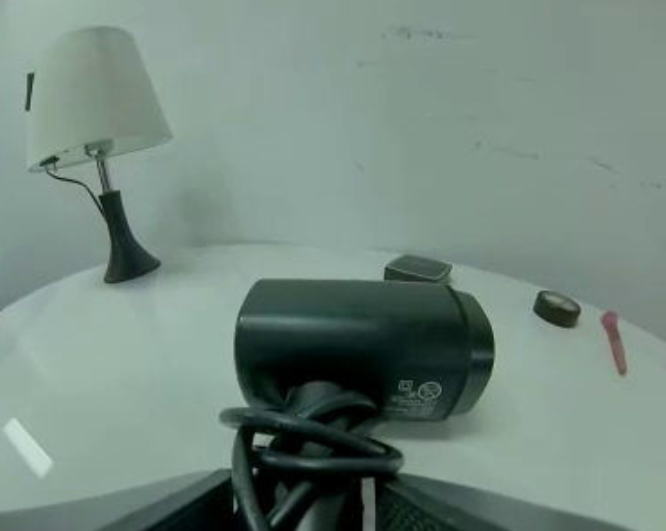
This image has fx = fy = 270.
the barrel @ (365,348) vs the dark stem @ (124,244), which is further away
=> dark stem
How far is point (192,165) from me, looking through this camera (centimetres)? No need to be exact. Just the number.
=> 47
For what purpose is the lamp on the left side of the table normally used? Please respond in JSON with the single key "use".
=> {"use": "providing light"}
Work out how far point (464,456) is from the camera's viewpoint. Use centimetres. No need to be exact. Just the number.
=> 12
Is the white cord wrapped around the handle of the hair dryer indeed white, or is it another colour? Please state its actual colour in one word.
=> Black
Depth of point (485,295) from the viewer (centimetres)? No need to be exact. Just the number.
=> 31
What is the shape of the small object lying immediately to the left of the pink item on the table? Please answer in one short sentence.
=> The object is round and flat, like a thick disc.
